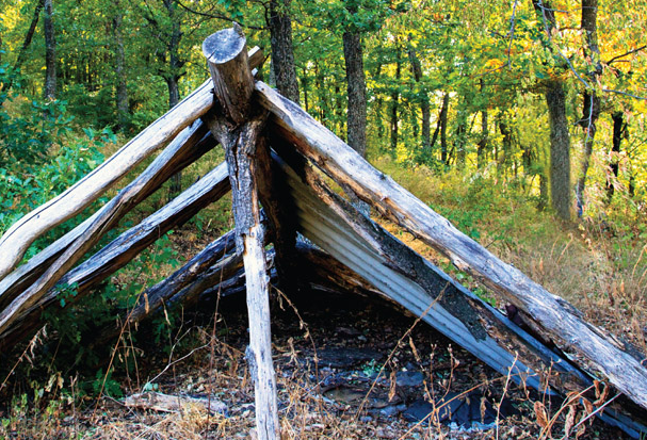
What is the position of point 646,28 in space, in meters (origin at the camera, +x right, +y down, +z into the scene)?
(2.81, -1.69, 5.74)

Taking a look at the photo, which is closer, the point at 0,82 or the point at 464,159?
the point at 0,82

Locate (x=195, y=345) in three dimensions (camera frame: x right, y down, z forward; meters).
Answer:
(-1.05, 1.02, 5.13)

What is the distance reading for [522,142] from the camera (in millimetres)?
19311

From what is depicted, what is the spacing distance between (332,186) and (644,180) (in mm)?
6227

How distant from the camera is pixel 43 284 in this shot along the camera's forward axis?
144 inches

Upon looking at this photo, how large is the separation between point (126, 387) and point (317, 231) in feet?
5.88

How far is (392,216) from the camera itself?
11.2ft

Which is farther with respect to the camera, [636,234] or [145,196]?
[636,234]

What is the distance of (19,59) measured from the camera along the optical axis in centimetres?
1391

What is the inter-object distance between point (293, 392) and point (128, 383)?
131cm

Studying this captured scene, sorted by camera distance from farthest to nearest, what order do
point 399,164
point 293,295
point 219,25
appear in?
point 399,164, point 219,25, point 293,295

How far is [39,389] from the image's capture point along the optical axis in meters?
3.84

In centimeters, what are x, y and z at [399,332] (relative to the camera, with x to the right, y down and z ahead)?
(61, 93, 537)

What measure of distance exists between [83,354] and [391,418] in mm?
2224

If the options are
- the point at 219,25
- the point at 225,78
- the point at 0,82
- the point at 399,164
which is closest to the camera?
the point at 225,78

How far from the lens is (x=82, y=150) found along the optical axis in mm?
4372

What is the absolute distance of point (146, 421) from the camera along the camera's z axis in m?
4.08

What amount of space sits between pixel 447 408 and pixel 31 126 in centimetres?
374

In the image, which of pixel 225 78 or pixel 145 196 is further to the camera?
pixel 145 196

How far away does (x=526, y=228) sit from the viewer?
9521mm

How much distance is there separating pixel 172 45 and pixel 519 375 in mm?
8527

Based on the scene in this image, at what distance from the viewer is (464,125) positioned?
67.8 ft
